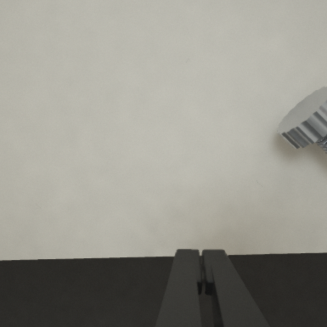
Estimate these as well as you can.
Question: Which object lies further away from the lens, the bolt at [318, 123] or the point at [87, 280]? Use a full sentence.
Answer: Given the bolt at [318, 123] and the point at [87, 280], the farther one from the lens is the point at [87, 280].

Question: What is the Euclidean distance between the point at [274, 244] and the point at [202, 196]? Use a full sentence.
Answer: The Euclidean distance from the point at [274, 244] to the point at [202, 196] measures 0.056 m.

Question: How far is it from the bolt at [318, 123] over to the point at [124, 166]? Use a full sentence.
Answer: The point at [124, 166] lies at a distance from the bolt at [318, 123] of about 0.111 m.

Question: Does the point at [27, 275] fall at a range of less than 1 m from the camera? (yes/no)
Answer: Yes.

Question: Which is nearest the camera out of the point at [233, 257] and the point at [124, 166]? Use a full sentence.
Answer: In this photo, of the point at [233, 257] and the point at [124, 166], the one closer to the camera is the point at [124, 166].

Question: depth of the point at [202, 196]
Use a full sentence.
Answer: The range from the camera to the point at [202, 196] is 0.152 m.

